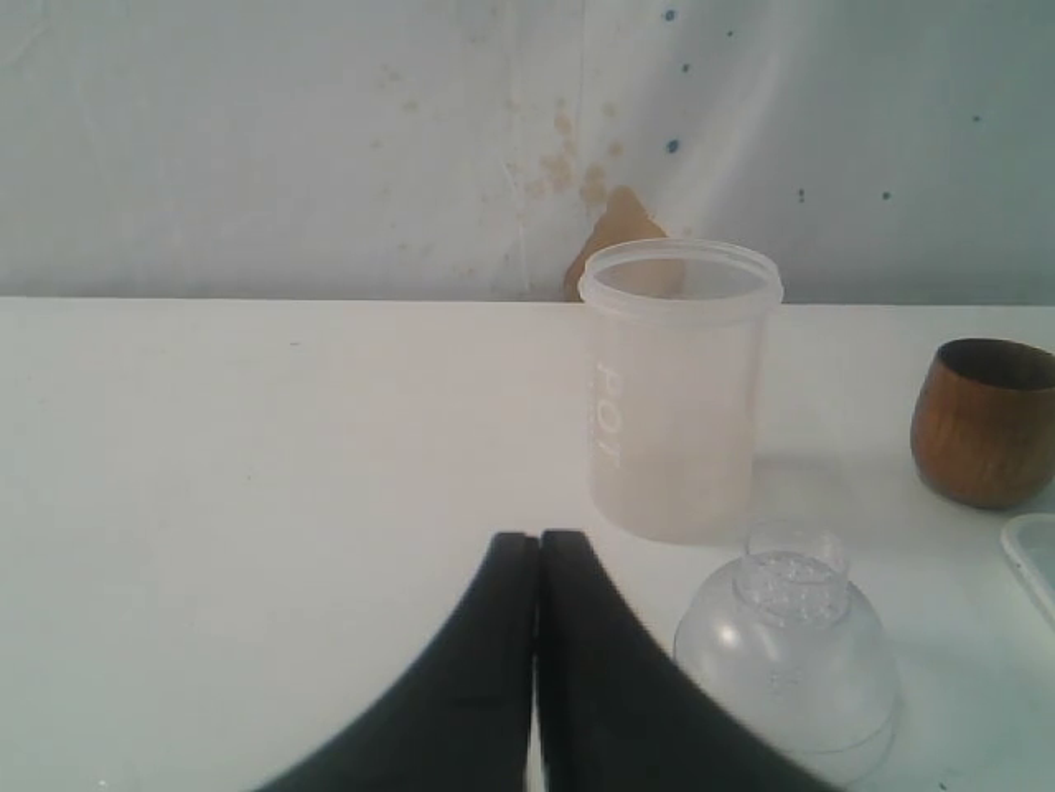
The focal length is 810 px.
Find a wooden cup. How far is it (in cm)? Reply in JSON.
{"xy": [986, 423], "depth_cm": 40.6}
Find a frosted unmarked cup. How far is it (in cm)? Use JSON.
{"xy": [676, 398], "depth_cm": 37.4}
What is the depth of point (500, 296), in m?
0.740
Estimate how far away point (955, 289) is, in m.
0.711
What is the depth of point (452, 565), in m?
0.407
